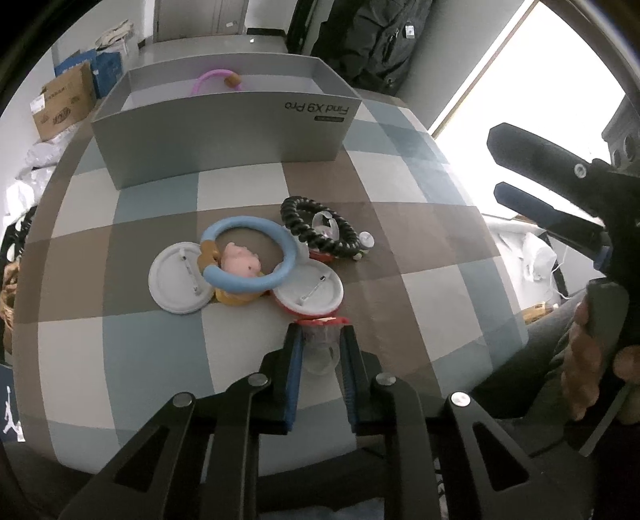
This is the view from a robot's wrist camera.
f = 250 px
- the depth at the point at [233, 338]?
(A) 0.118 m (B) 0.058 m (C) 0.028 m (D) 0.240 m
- (A) 0.118 m
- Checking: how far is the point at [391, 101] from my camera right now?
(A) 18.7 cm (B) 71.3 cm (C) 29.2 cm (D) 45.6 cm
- (C) 29.2 cm
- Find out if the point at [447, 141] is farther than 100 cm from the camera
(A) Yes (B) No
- (B) No
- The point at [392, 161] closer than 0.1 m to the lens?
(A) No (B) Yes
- (A) No
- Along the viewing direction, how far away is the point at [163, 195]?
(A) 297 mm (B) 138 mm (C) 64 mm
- (B) 138 mm
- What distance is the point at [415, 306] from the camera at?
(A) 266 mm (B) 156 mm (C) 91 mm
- (B) 156 mm
